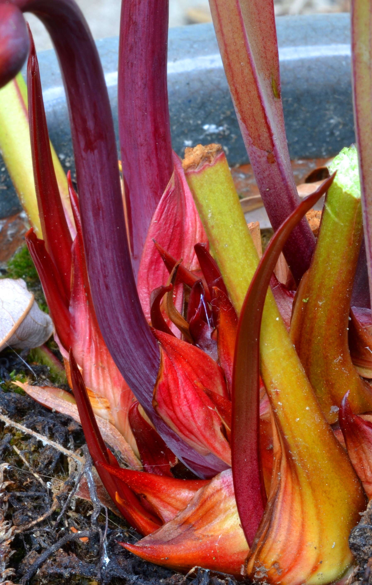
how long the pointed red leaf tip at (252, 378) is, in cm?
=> 5.1 centimetres
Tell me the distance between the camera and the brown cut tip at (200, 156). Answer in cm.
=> 9.8 centimetres
